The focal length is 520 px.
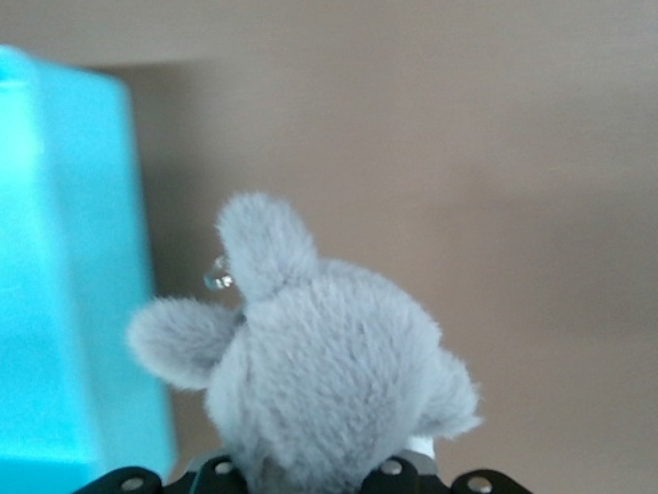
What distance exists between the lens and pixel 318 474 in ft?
0.364

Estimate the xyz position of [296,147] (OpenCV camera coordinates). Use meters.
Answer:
(-0.020, -0.064, 0.334)

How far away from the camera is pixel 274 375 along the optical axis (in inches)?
4.73

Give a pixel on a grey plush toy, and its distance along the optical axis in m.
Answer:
(323, 366), 0.119 m

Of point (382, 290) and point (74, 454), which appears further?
point (74, 454)

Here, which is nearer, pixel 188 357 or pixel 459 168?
pixel 188 357

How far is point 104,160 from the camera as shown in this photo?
31.7 cm

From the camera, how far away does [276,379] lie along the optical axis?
0.120m

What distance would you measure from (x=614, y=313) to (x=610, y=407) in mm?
71

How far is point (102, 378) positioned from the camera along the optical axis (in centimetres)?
31.1

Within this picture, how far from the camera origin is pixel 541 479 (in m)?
0.371

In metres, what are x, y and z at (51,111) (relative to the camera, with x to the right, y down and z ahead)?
(-0.141, -0.069, 0.268)

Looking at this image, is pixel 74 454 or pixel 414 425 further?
pixel 74 454

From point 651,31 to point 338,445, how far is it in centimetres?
30.1

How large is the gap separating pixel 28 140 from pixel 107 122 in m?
0.082

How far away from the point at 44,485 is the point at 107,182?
0.262 m

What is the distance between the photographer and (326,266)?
0.469 feet

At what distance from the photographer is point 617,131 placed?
30.2 centimetres
